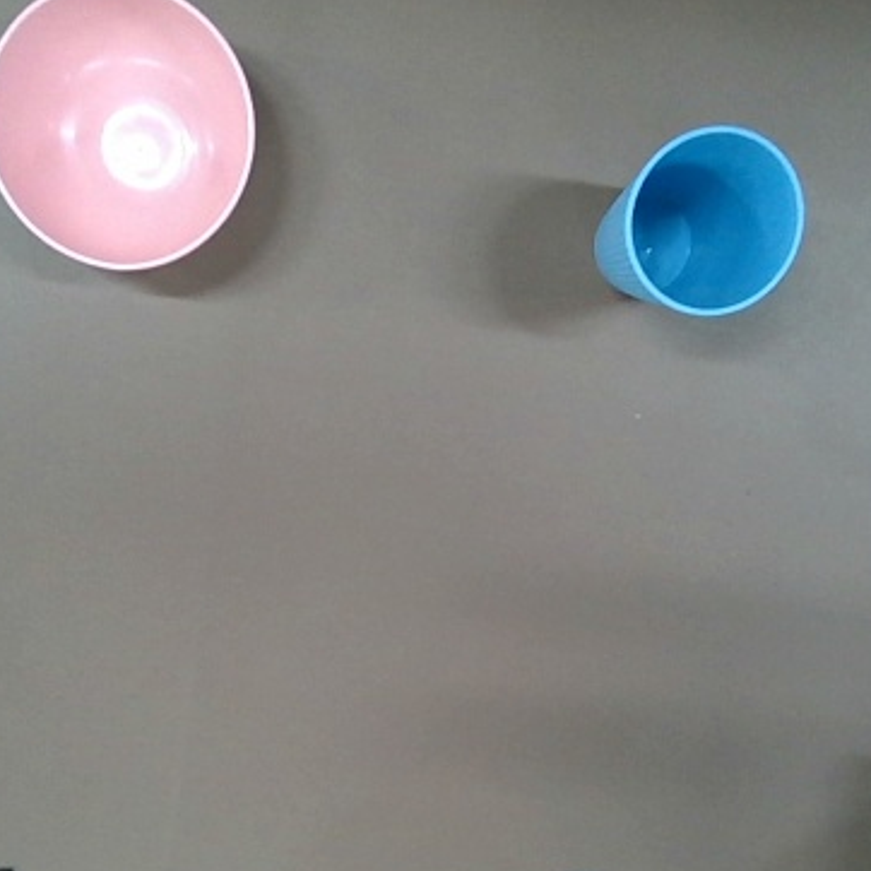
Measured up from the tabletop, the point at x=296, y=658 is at 0.0 cm.
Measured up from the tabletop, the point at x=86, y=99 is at 1.9 cm.
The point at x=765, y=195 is 8.2 cm above the tabletop.
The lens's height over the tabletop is 55.2 cm.
